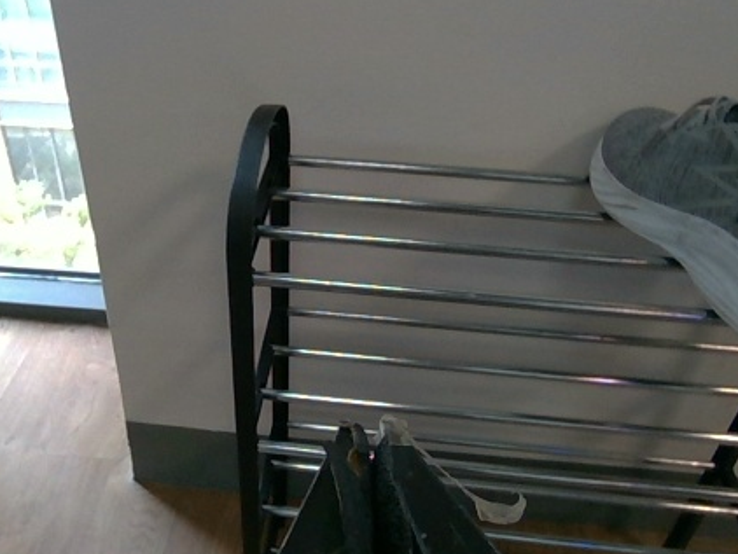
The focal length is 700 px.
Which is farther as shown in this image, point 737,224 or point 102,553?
point 102,553

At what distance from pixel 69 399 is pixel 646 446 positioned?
74.0 centimetres

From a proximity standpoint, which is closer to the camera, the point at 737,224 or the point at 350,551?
the point at 350,551

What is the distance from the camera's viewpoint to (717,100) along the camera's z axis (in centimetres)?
46.3

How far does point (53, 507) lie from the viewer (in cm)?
80.3

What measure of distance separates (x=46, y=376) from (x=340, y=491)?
102.5 centimetres

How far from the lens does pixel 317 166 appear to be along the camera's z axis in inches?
22.08

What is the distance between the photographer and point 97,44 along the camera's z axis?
53.3 centimetres

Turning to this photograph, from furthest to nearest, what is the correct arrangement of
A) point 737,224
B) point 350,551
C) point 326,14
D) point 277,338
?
point 277,338, point 326,14, point 737,224, point 350,551

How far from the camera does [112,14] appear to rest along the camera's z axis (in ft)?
1.704

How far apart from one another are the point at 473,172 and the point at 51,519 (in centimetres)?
63.3

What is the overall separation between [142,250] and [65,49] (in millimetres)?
193

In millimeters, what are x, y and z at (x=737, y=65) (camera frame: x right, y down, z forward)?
(263, -152, 530)

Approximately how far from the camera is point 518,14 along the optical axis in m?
0.513

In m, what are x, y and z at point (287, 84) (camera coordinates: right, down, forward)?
(-0.064, -0.150, 0.547)

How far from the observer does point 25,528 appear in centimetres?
77.7

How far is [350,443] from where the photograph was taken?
0.091 m

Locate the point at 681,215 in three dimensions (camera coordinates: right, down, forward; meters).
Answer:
(0.191, -0.037, 0.449)

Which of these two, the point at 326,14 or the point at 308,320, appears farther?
the point at 308,320

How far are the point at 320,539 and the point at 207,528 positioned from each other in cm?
80.3

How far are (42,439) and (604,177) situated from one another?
76.2cm

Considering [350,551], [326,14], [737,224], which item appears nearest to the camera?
[350,551]

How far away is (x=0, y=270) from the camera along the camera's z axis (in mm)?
1137
